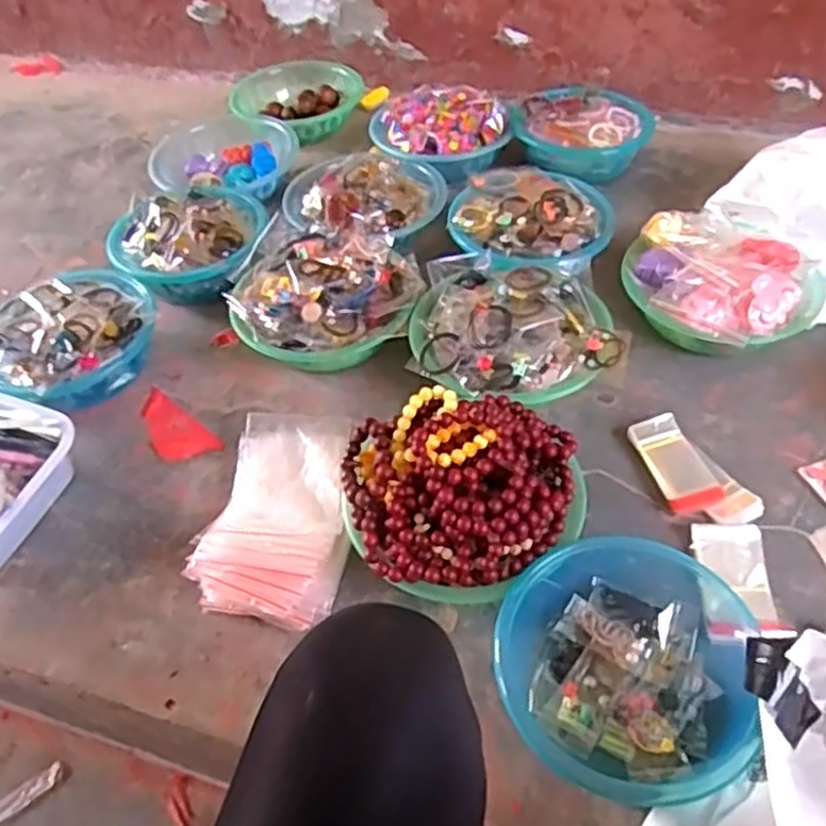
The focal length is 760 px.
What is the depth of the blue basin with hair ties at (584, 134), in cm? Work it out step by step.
Edge pixels: (513, 126), (655, 126)
True size ≈ 23.5 cm
Size in pixels = 655 − 513 = 142 px
Distance from the camera = focal length × true size ÷ size in pixels = 760 × 23.5 ÷ 142 = 125.8 cm
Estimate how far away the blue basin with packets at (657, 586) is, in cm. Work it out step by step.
Edge pixels: (628, 536), (630, 807)
True size ≈ 24.1 cm
Size in pixels = √((630 − 628)² + (807 − 536)²) = 271 px
Distance from the camera = focal length × true size ÷ size in pixels = 760 × 24.1 ÷ 271 = 67.6 cm
